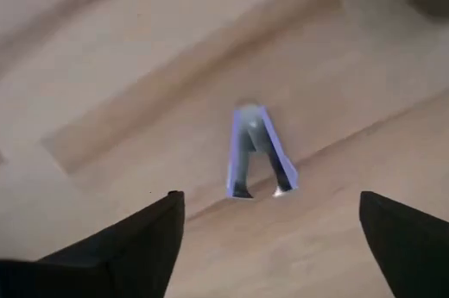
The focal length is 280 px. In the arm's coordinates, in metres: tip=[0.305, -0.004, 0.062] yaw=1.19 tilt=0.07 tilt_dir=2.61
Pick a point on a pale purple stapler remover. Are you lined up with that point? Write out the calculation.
Pale purple stapler remover: pixel (254, 138)
Spot straight below the gripper: (266, 161)
Error right in the picture ≈ -0.007 m
Error up in the picture ≈ 0.014 m
Picture right, in the arm's axes = (cos(yaw), sin(yaw)) = (cos(1.19), sin(1.19)) = (0.372, 0.928)
Picture up, in the arm's axes = (-sin(yaw), cos(yaw)) = (-0.928, 0.372)
Move = error right × picture right + error up × picture up = -0.007 × (0.372, 0.928) + 0.014 × (-0.928, 0.372) = (-0.016, -0.001) m
Goal = tip + move = (0.305, -0.004) + (-0.016, -0.001) = (0.289, -0.005) m
Distance to move = √((-0.016)² + (-0.001)²) = 0.016 m
Lined up (within 0.02 m)? 0.016 < 0.02, so yes
